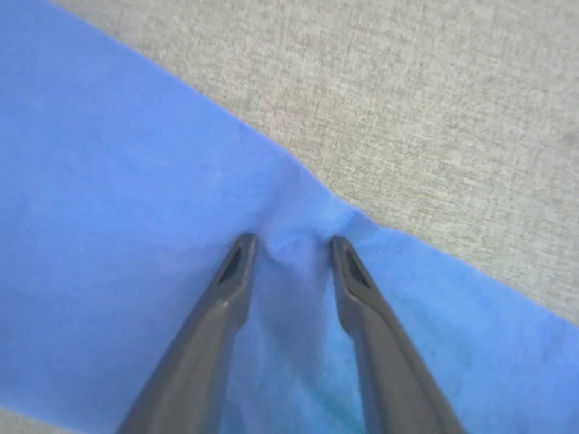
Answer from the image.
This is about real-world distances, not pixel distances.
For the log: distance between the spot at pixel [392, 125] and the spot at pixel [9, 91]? About 126 mm.
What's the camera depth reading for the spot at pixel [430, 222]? About 102 mm from the camera.
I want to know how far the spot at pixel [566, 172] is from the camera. Approximately 103 mm.
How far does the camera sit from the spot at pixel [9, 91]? Estimated at 91 mm.
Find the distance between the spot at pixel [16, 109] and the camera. I'd say 92 mm.
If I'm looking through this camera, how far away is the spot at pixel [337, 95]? It's about 98 mm away.
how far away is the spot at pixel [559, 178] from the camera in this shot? Around 103 mm.
